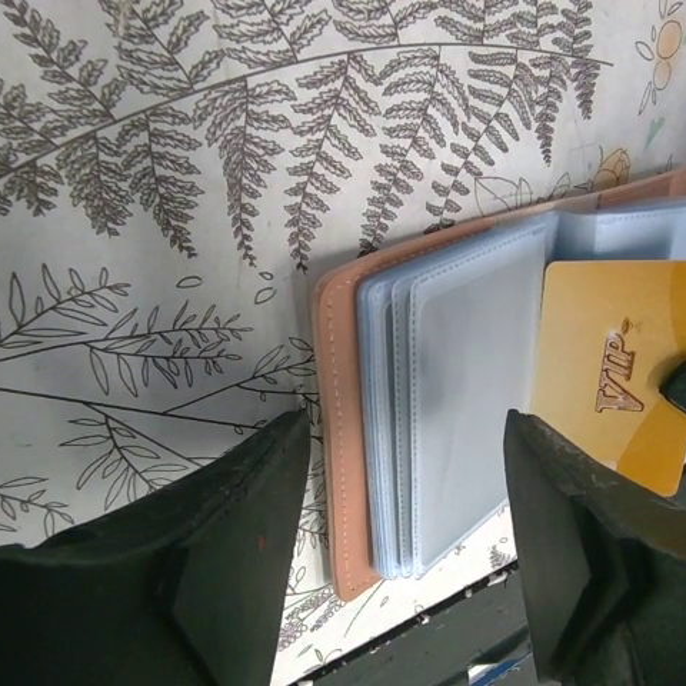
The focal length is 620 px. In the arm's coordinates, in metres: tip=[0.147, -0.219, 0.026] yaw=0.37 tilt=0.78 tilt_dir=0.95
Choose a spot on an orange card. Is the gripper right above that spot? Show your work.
Orange card: pixel (630, 313)
Where the gripper would land: (394, 417)
Error right in the picture ≈ 0.076 m
Error up in the picture ≈ 0.012 m
Picture right, in the arm's axes = (cos(yaw), sin(yaw)) = (cos(0.37), sin(0.37)) = (0.932, 0.362)
Picture up, in the arm's axes = (-sin(yaw), cos(yaw)) = (-0.362, 0.932)
Move = error right · picture right + error up · picture up = 0.076 · (0.932, 0.362) + 0.012 · (-0.362, 0.932) = (0.066, 0.039) m
New position = tip + move = (0.147, -0.219) + (0.066, 0.039) = (0.213, -0.180) m
Length of the move = √(0.066² + 0.039²) = 0.077 m
Lined up (within 0.02 m)? 0.077 ≥ 0.02, so no
